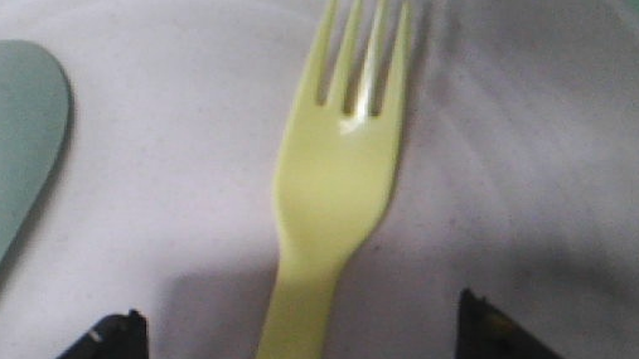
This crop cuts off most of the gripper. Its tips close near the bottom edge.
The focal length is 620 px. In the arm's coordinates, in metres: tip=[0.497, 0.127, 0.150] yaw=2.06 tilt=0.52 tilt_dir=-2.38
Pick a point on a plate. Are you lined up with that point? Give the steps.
Plate: at (546, 187)
Spot straight below the gripper: (312, 346)
Gap right in the picture ≈ 0.050 m
Gap up in the picture ≈ 0.032 m
Picture right, in the arm's axes = (cos(yaw), sin(yaw)) = (cos(2.06), sin(2.06)) = (-0.470, 0.883)
Picture up, in the arm's axes = (-sin(yaw), cos(yaw)) = (-0.883, -0.470)
Move = gap right × picture right + gap up × picture up = 0.050 × (-0.470, 0.883) + 0.032 × (-0.883, -0.470) = (-0.052, 0.029) m
Goal = tip + move = (0.497, 0.127) + (-0.052, 0.029) = (0.445, 0.156) m
Length of the move = √((-0.052)² + 0.029²) = 0.060 m
Lined up (within 0.02 m)? 0.060 ≥ 0.02, so no
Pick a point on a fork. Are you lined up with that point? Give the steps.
Fork: at (333, 187)
Spot straight below the gripper: (312, 346)
Gap right in the picture ≈ 0.005 m
Gap up in the picture ≈ 0.033 m
Picture right, in the arm's axes = (cos(yaw), sin(yaw)) = (cos(2.06), sin(2.06)) = (-0.470, 0.883)
Picture up, in the arm's axes = (-sin(yaw), cos(yaw)) = (-0.883, -0.470)
Move = gap right × picture right + gap up × picture up = 0.005 × (-0.470, 0.883) + 0.033 × (-0.883, -0.470) = (-0.031, -0.011) m
Goal = tip + move = (0.497, 0.127) + (-0.031, -0.011) = (0.466, 0.116) m
Length of the move = √((-0.031)² + (-0.011)²) = 0.033 m
Lined up (within 0.02 m)? 0.033 ≥ 0.02, so no
